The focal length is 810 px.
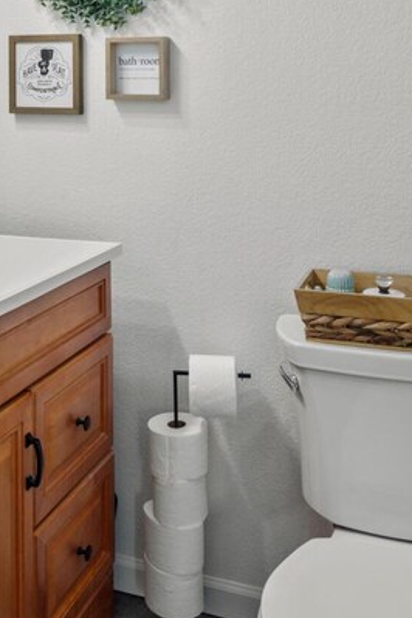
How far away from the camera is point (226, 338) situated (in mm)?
2095

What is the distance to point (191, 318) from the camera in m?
2.11

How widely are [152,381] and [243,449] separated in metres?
0.28

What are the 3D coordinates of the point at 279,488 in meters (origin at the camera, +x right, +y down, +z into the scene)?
(0.17, 0.42, 2.14)

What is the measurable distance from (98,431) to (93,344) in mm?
207

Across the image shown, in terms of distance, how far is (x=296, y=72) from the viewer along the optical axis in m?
1.90

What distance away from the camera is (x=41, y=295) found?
5.18ft

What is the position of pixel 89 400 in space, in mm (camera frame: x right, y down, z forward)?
(-265, 197, 1875)

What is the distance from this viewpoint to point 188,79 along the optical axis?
6.45 feet

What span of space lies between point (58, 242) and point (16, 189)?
12.5 inches

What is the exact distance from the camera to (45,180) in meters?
2.12

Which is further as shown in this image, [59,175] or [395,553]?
[59,175]

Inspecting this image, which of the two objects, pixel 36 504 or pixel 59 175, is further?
pixel 59 175

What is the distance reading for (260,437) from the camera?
212 centimetres

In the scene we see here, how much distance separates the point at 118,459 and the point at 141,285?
1.53 feet

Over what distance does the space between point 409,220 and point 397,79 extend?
1.05ft

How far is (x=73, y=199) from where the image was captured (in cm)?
212

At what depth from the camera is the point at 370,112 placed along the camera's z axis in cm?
188

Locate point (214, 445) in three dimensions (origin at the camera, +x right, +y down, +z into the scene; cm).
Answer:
(1, 33, 216)

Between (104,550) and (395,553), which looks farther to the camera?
(104,550)

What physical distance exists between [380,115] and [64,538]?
115 cm
